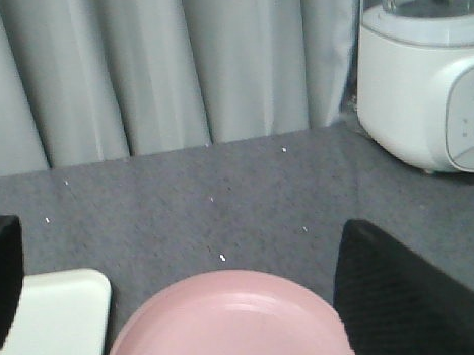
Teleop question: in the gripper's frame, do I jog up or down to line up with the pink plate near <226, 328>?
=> down
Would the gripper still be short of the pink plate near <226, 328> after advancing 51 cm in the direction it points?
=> nope
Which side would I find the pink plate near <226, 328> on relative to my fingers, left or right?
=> right
